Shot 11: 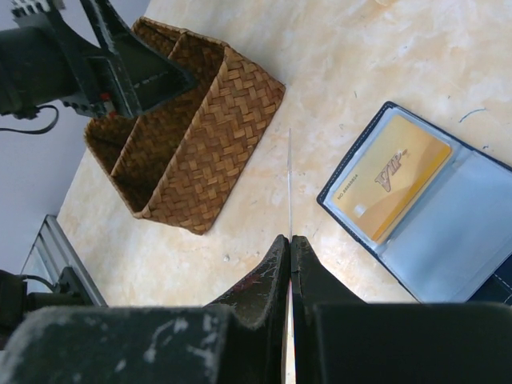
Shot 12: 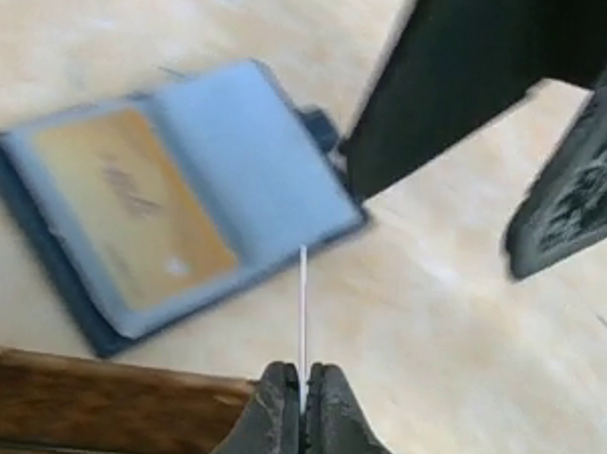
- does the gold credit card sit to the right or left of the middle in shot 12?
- Left.
